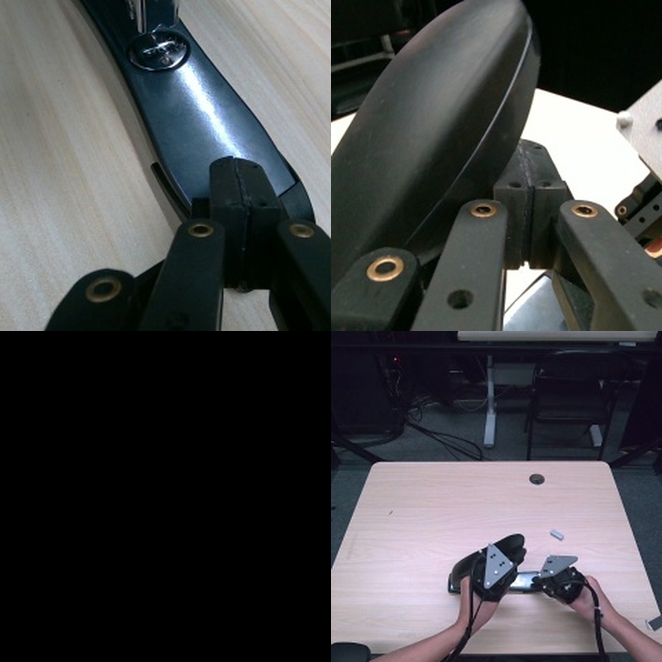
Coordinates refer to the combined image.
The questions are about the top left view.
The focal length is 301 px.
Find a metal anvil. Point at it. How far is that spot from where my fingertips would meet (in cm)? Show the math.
Where the fingertips would meet: at (230, 182), depth: about 11.2 cm
Metal anvil: at (157, 53), depth: about 13.8 cm
Forward = object depth - fingertip depth = 13.8 - 11.2 = 2.6 cm
Right of the fingertips: about -3.1 cm
Down from the fingertips: about -5.8 cm
Total distance = sqrt(forward^2 + right^2 + down^2) = sqrt(2.6^2 + (-3.1)^2 + (-5.8)^2) = 7.1 cm
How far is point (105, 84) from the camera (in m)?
0.144
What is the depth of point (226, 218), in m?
0.078
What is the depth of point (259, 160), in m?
0.105
